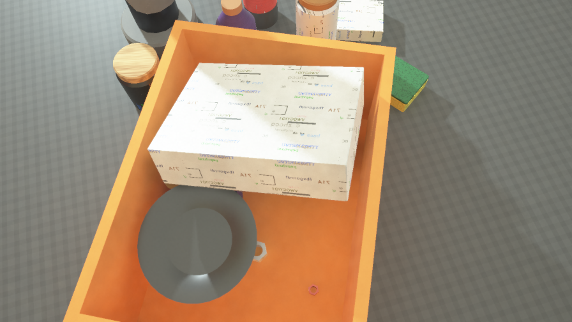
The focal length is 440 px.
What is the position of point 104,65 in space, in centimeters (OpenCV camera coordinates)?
(-32.4, -17.0, 79.3)

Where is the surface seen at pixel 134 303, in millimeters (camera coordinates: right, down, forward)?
(-200, 188, 587)

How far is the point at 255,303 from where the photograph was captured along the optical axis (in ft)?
2.003

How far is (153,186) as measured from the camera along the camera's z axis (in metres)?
0.590

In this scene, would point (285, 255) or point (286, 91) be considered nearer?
point (286, 91)

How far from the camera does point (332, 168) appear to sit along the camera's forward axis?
0.442 metres

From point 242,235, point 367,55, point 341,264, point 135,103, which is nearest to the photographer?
point 242,235

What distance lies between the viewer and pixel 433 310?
0.602 m

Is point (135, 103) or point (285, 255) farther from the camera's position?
point (135, 103)

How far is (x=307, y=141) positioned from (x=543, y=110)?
1.572ft

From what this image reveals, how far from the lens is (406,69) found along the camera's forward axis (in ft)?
2.398

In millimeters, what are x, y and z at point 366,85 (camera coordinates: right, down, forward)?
(116, -108, 642)

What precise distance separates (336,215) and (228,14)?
33.5cm

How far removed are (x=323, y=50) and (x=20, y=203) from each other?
0.516 m

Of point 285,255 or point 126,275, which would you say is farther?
point 285,255

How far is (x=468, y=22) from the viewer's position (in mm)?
806

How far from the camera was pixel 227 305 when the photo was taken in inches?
24.06

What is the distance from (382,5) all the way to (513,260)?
0.472 meters

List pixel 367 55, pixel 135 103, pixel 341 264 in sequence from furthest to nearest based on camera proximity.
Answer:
1. pixel 135 103
2. pixel 341 264
3. pixel 367 55

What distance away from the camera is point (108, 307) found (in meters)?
0.514

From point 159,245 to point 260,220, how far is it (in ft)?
0.561

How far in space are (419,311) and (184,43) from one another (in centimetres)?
48.8

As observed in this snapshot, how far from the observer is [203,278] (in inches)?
20.26
